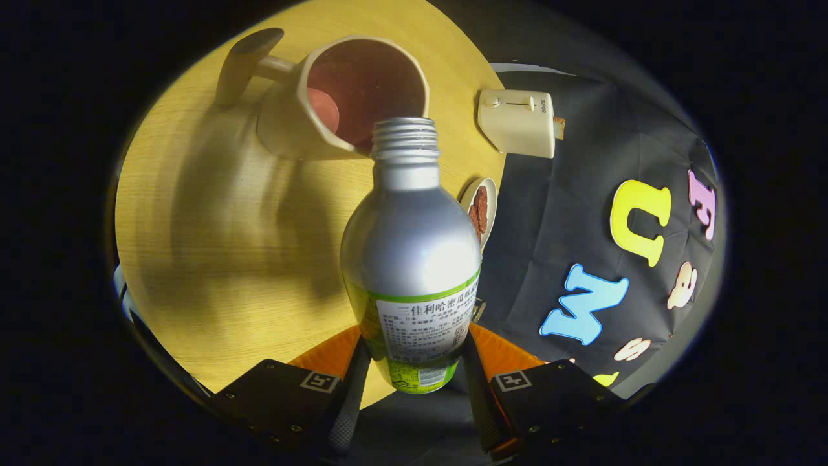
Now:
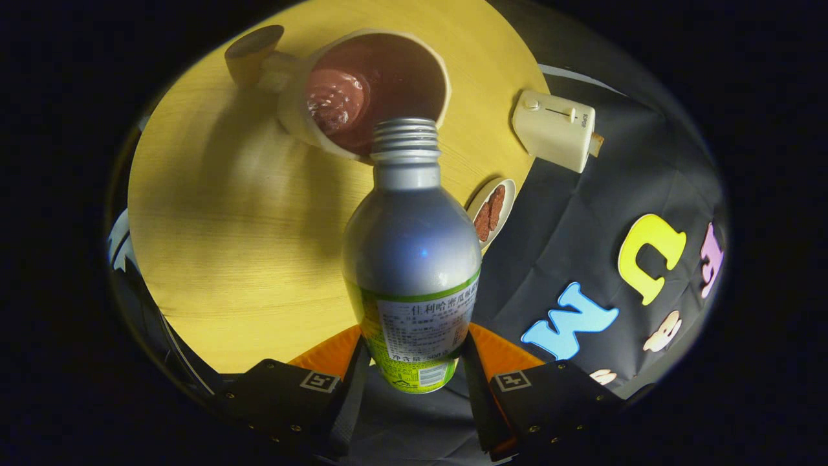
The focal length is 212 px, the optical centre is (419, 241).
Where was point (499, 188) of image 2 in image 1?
[481, 189]
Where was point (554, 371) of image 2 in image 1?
on the gripper
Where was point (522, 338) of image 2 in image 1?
[541, 331]
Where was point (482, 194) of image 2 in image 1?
[467, 197]
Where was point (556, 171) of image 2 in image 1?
[528, 163]
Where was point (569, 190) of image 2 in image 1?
[545, 178]
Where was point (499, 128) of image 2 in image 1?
[468, 131]
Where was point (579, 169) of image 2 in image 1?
[550, 154]
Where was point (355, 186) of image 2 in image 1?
[343, 205]
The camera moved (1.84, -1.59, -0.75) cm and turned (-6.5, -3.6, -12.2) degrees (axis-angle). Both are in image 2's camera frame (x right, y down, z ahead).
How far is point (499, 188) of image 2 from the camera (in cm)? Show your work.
Same point in image 1: (481, 189)
Lens distortion: too large to triangulate
Estimated depth: about 42.6 cm
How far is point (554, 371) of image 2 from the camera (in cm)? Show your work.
Same point in image 1: it moves with the camera, so can't triangulate
Estimated depth: about 6.2 cm
